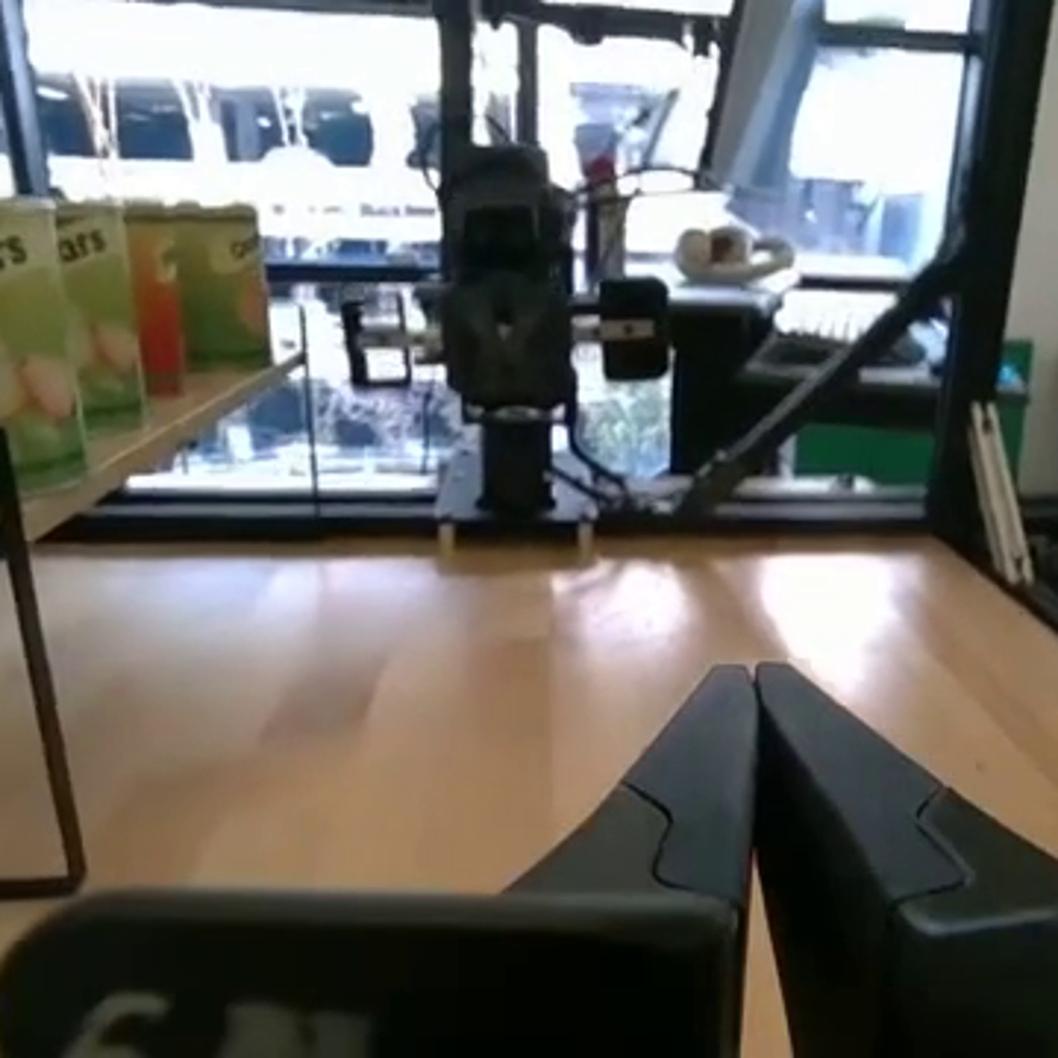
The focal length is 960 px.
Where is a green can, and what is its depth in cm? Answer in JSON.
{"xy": [95, 248], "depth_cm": 40.8}
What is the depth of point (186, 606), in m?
0.61
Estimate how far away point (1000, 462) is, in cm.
75.7
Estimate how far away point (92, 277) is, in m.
0.41
